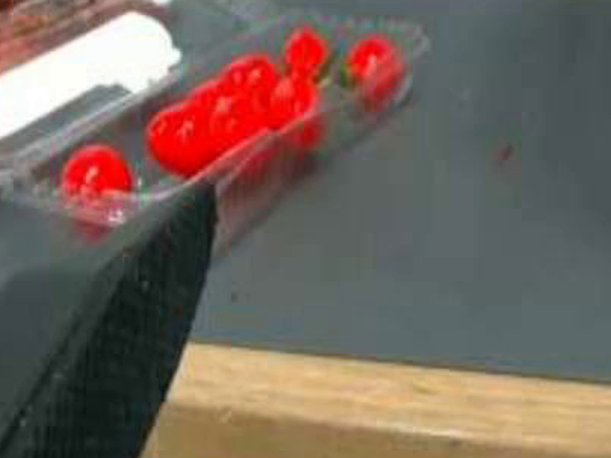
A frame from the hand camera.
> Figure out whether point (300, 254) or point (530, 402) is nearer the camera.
point (530, 402)
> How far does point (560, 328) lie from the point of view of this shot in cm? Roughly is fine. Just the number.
24
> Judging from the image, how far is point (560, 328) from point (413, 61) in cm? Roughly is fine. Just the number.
19
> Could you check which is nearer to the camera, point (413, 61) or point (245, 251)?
point (245, 251)
